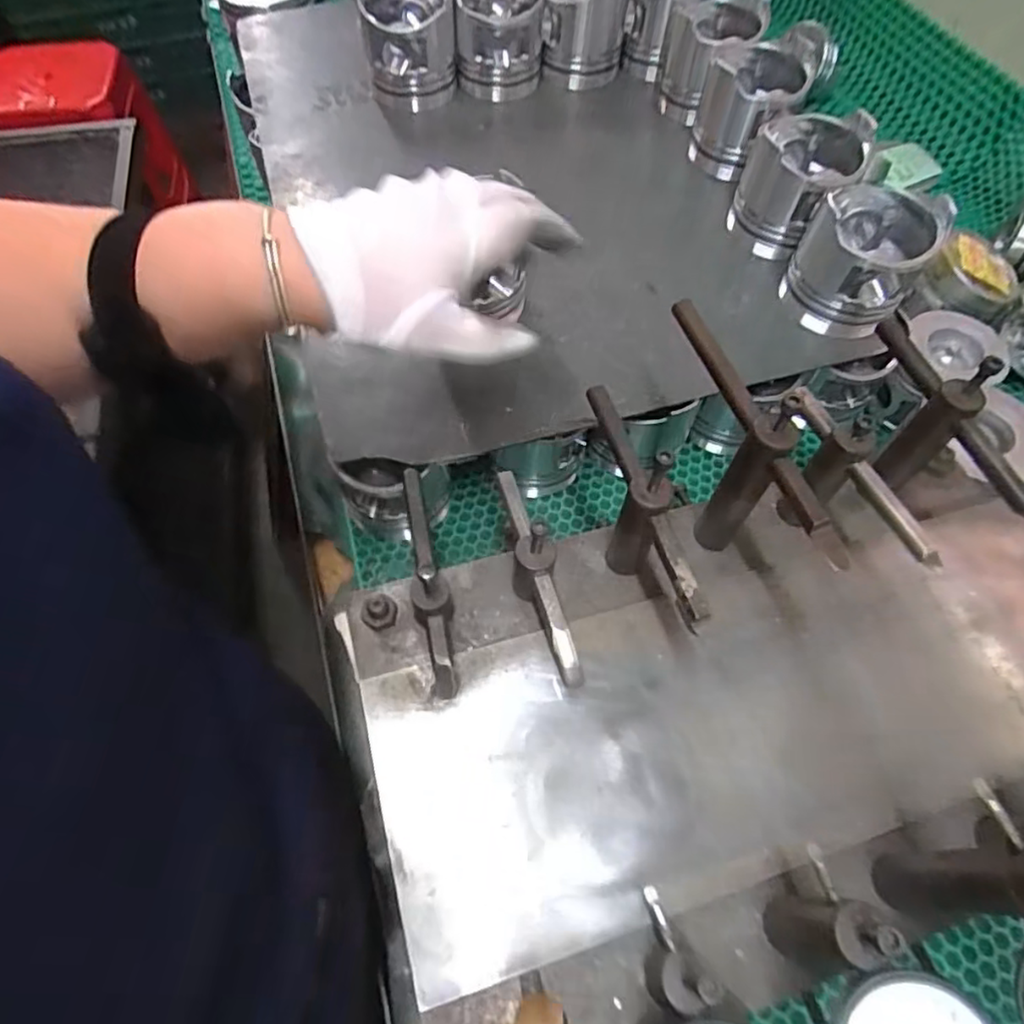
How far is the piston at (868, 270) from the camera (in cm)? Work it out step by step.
Opposite edges: (906, 190), (816, 334)
True size ≈ 14.0 cm
Size in pixels = √((906 - 816)² + (334 - 190)²) = 170 px
Focal length ≈ 630 px
Depth = focal length · true size / size in pixels = 630 · 14.0 / 170 = 51.9 cm
